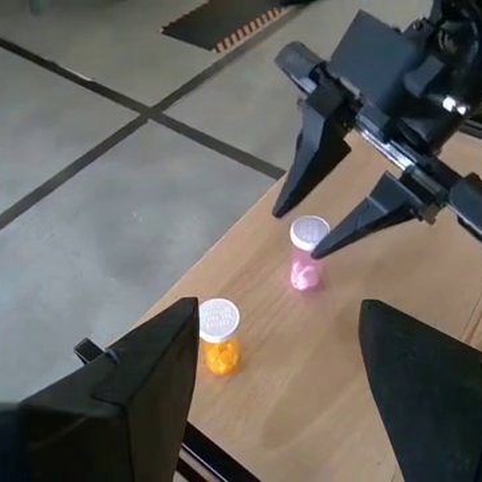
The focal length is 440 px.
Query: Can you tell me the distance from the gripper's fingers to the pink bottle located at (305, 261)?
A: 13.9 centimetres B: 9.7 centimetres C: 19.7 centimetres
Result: C
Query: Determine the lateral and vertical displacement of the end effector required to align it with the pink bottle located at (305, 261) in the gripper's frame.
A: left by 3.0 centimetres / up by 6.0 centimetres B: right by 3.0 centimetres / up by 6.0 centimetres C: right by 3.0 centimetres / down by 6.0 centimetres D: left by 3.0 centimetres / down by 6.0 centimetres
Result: C
